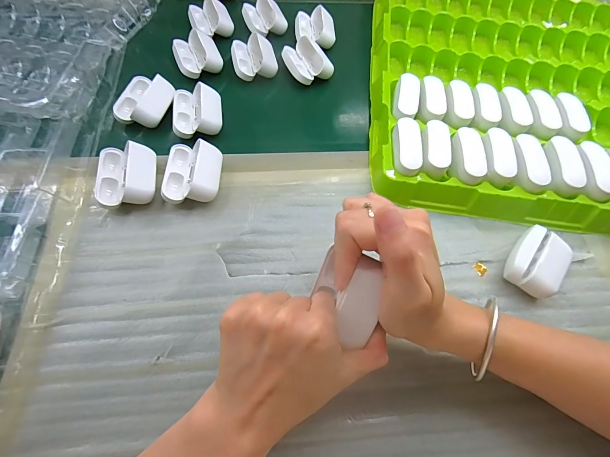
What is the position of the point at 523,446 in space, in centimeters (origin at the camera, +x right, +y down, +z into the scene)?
(15.5, 15.5, 22.3)

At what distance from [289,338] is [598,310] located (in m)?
0.293

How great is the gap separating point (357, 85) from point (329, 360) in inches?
13.89

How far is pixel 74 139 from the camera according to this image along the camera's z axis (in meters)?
0.335

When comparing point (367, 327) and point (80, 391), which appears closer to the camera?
point (367, 327)

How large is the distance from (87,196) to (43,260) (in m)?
0.068

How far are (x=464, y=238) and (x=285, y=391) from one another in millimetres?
230

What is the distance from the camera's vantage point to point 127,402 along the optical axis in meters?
0.231

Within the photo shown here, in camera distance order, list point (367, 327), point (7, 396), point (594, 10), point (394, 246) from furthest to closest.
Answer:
point (594, 10) > point (7, 396) > point (367, 327) > point (394, 246)

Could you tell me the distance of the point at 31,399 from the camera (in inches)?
9.00

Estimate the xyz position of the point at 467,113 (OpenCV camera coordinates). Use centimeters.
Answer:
(17.6, -12.4, 33.8)

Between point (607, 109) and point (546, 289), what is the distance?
0.268m

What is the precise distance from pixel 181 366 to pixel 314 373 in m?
0.124

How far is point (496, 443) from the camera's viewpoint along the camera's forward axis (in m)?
0.224

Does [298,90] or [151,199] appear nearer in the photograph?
[151,199]

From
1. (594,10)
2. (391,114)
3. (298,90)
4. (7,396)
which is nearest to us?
(7,396)

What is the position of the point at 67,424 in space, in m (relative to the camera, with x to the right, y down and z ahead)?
(-0.169, 0.140, 0.224)

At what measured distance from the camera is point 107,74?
36.9cm

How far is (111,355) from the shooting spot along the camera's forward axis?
0.245m

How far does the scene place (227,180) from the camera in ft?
1.058

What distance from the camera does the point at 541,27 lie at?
1.456 feet

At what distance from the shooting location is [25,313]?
25.7cm
